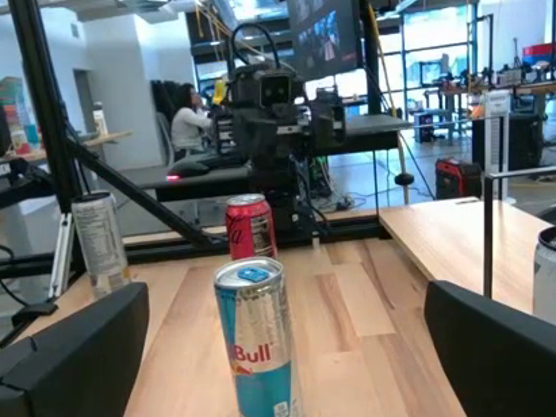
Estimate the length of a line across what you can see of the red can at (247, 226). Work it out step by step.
Real size ≈ 6.3 cm
Edges: (226, 229), (272, 224)
Size in the image = √((272 − 226)² + (229 − 224)²) = 46 px
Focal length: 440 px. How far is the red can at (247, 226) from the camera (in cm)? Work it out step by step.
Distance = focal length × real size ÷ size in the image = 440 × 6.3 ÷ 46 = 60.3 cm
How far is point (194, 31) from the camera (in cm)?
489.6
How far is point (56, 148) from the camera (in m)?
0.734
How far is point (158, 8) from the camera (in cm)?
482.4
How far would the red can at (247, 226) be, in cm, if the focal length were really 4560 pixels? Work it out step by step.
Distance = focal length × real size ÷ size in the image = 4560 × 6.3 ÷ 46 = 624.5 cm
